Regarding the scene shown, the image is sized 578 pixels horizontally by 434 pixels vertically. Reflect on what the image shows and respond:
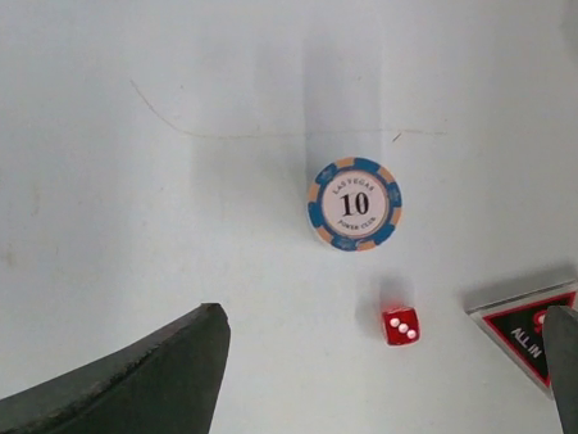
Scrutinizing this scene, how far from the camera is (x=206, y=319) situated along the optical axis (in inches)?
5.41

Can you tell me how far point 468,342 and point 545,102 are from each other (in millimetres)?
142

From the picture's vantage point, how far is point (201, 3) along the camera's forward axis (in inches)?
12.00

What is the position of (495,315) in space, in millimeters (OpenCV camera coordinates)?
(113, 53, 285)

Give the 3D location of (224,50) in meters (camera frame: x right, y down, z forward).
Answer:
(-0.031, -0.086, 0.303)

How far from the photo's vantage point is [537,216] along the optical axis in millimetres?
292

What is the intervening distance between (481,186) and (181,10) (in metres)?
0.183

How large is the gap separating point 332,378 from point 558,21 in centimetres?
23.6

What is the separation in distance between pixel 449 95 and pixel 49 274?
0.229 meters

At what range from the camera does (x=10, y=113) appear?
1.006 feet

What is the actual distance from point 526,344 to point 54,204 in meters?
0.258

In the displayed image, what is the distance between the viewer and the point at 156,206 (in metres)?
0.302

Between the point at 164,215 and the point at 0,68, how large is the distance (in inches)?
4.19

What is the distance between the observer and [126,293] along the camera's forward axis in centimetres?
30.1

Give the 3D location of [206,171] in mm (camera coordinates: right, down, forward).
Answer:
(-41, -23, 301)

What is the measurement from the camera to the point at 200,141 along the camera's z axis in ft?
0.991

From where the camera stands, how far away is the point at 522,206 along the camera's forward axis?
29.3 cm

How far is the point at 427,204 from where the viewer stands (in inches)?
11.63
